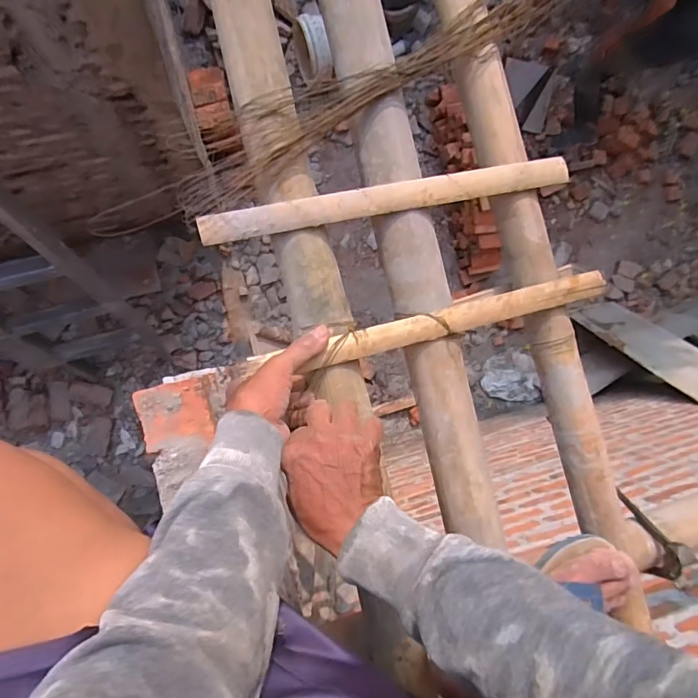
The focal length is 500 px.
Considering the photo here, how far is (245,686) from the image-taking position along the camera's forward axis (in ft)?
0.965

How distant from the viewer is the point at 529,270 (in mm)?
571

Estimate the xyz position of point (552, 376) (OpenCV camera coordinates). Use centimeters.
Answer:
(23.8, 3.2, 58.0)

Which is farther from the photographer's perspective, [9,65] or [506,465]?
[506,465]

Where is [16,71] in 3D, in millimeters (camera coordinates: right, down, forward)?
(-852, -711, 1271)

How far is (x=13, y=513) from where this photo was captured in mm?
284

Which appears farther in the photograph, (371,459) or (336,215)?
(336,215)

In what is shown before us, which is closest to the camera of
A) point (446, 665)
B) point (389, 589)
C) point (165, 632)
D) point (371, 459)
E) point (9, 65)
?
point (165, 632)

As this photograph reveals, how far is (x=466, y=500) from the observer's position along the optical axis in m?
0.545

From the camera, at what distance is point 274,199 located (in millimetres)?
516

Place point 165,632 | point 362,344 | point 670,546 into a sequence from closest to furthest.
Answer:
point 165,632 → point 362,344 → point 670,546

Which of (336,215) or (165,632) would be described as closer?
(165,632)

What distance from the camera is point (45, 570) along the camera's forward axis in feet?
0.947

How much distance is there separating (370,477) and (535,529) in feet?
3.893

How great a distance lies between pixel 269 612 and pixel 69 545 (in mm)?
137

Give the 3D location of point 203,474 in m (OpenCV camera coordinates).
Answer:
(-0.107, 0.092, 0.363)

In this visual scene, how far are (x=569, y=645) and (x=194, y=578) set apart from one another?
0.754ft

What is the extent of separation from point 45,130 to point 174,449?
1426 millimetres

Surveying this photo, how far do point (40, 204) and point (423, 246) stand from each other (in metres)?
1.950

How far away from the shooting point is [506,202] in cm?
56.8

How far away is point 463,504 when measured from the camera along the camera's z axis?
0.546m

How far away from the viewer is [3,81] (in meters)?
1.273

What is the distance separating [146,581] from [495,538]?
382mm
